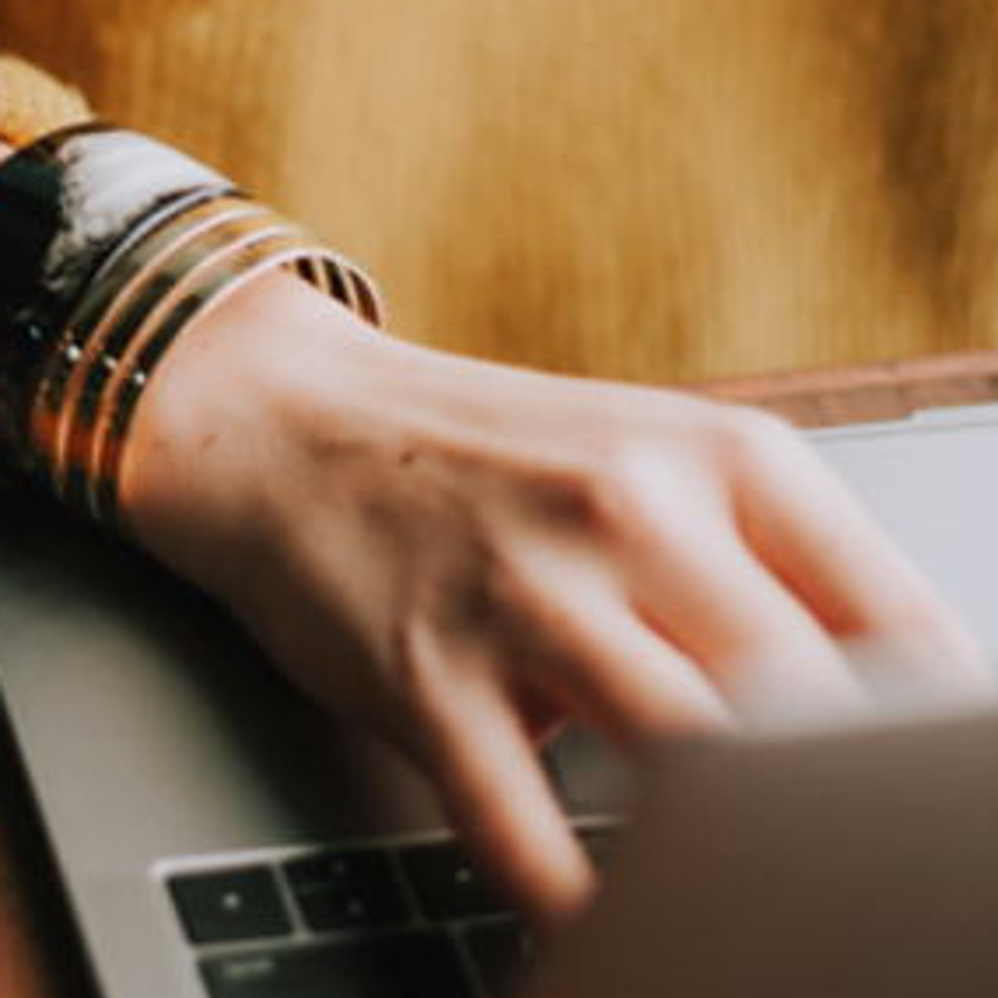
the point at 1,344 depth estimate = 34.2 cm.
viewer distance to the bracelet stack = 33.8 cm.
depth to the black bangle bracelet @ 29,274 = 34.1 cm.
